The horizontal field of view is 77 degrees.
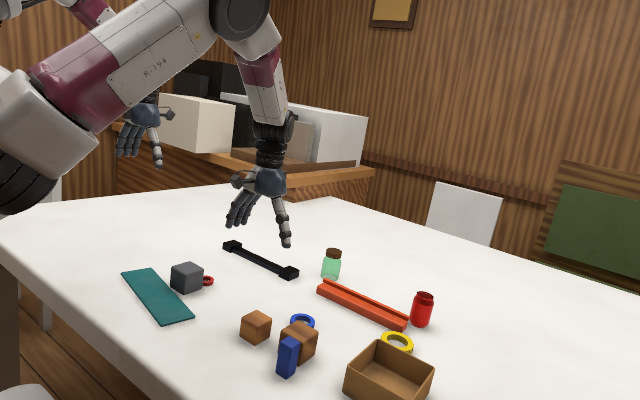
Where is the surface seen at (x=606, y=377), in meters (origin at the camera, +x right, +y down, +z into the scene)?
(0.676, 0.419, 0.942)

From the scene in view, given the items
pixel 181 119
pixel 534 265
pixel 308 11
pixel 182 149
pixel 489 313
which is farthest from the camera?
pixel 308 11

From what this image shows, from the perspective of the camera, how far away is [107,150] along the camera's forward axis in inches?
109.00

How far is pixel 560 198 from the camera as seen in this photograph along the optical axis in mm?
2241

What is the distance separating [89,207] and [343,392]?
46.64 inches

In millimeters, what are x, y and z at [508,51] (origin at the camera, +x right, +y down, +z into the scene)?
(1280, -1008, 2710)

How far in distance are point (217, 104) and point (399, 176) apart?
1671mm

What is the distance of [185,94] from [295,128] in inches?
36.20

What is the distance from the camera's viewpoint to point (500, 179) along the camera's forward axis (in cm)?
283.2

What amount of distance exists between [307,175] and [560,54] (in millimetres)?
1861

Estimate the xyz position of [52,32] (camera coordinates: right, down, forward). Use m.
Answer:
(-1.552, -0.972, 2.316)

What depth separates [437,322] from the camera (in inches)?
41.82

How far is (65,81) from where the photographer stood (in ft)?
1.433

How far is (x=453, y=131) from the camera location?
2976 millimetres

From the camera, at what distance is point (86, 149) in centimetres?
47.3

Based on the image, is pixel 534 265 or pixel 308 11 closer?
pixel 534 265

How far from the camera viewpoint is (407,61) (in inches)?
122.48

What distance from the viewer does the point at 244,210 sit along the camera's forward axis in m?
0.908

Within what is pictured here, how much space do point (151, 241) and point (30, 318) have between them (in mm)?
1259

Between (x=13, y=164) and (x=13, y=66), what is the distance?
92.56 inches

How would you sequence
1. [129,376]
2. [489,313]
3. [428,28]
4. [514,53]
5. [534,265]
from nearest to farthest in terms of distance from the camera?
1. [129,376]
2. [489,313]
3. [534,265]
4. [514,53]
5. [428,28]

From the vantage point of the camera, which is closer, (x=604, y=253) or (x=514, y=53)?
(x=604, y=253)

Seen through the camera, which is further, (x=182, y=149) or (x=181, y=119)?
(x=182, y=149)
